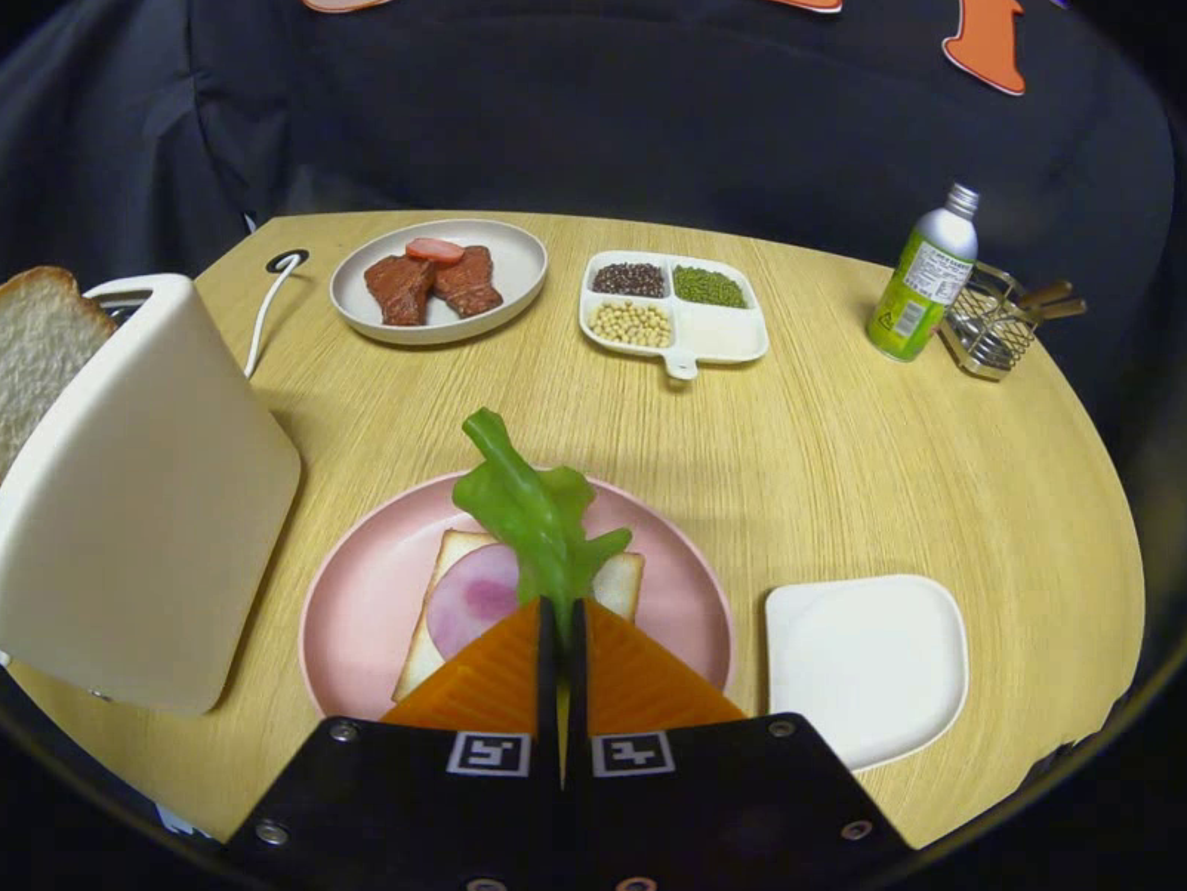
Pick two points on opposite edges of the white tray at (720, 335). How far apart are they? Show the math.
True size ~ 16.8 cm
Edge pixels: (579, 303), (766, 329)
Size in the image = sqrt((766 - 579)**2 + (329 - 303)**2) = 189 px
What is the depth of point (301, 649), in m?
0.171
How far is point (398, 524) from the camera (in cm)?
23.8
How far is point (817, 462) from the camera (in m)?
0.312
